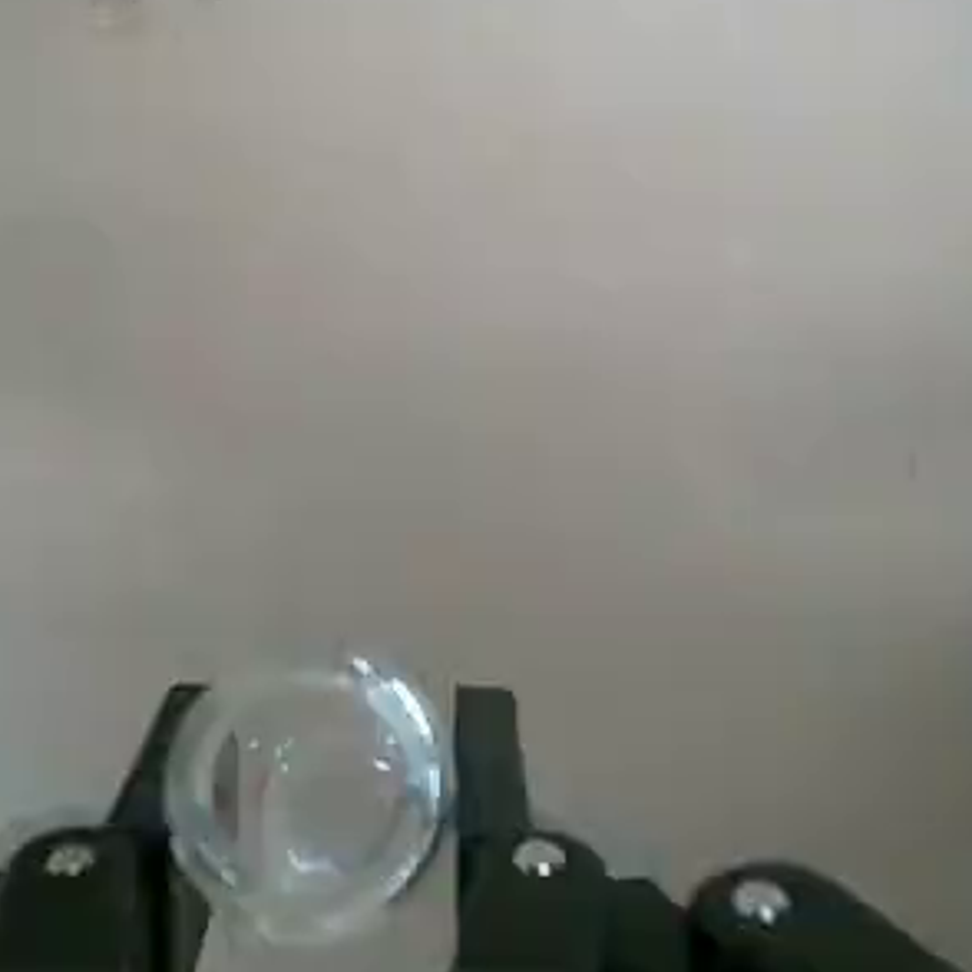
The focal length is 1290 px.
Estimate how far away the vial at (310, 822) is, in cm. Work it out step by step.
Real size ≈ 2.8 cm
Opposite edges: (286, 669), (329, 940)
Size in the image = √((329 − 286)² + (940 − 669)²) = 274 px
Distance = focal length × real size ÷ size in the image = 1290 × 2.8 ÷ 274 = 13.2 cm
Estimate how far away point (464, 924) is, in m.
0.100
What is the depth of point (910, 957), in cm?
9.5
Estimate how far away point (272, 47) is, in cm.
32.3
